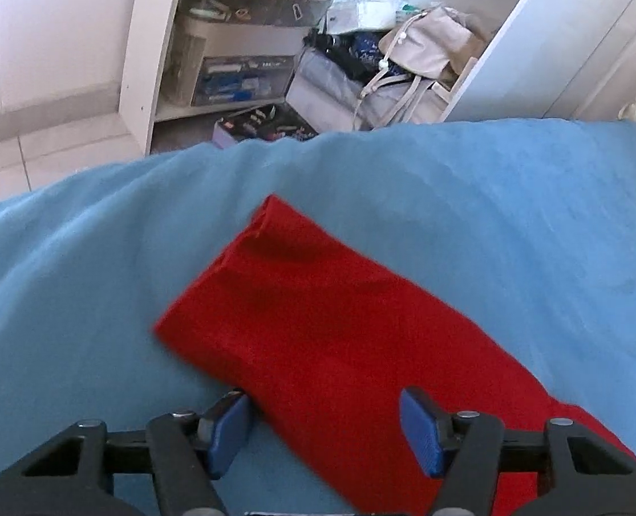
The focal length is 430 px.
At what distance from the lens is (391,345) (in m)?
0.167

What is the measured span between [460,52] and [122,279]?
28.28 inches

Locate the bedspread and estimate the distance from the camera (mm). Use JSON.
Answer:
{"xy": [533, 224], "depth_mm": 303}

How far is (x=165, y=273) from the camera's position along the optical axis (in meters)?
0.165

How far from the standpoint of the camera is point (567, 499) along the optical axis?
5.6cm

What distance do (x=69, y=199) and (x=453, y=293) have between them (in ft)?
0.660

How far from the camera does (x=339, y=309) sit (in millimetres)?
171

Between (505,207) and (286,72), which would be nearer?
(505,207)

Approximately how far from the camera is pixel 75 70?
746 mm

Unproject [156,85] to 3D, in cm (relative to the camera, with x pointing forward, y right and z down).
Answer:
(71.5, -30.2, -33.0)

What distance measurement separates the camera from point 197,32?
2.216 feet

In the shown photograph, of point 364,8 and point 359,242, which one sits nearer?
point 359,242

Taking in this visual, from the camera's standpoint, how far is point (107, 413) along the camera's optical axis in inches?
4.88

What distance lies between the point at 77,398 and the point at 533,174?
38.3cm

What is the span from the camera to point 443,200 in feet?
0.871

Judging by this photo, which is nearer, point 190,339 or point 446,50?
point 190,339

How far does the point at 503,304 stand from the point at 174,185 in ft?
0.628

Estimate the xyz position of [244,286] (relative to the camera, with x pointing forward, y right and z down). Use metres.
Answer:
(0.165, -0.029, 0.011)
